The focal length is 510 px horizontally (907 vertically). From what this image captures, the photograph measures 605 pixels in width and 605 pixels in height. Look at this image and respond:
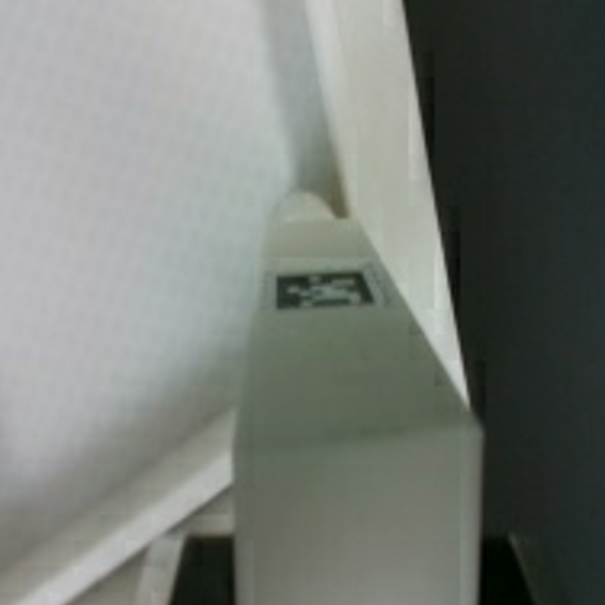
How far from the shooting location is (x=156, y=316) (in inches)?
7.64

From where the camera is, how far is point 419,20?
18.8cm

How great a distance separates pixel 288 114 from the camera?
0.188 m

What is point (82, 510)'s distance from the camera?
7.94 inches

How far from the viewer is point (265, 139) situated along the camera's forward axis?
18.9cm

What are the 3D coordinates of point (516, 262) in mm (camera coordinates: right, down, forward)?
(86, -9, 204)

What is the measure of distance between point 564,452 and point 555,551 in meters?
0.026

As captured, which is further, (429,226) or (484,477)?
(484,477)

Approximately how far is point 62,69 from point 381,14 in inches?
4.37

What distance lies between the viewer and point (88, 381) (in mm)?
195

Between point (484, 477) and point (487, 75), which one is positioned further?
point (484, 477)

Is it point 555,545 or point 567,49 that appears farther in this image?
point 555,545

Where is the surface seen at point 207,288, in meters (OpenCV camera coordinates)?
(-0.036, -0.003, 0.194)

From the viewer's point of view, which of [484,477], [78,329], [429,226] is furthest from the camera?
[484,477]

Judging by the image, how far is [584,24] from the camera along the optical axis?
193mm

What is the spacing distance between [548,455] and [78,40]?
0.206 meters

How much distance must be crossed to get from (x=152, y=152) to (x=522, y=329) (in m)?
0.151

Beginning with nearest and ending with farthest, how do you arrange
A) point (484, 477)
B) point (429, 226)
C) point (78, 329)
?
1. point (429, 226)
2. point (78, 329)
3. point (484, 477)

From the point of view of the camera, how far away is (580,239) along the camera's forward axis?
8.05 inches

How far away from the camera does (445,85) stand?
0.630 feet

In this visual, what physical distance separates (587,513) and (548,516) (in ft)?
0.058

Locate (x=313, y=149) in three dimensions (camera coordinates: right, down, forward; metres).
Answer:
(0.004, -0.032, 0.190)

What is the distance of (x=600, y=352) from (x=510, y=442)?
43 mm
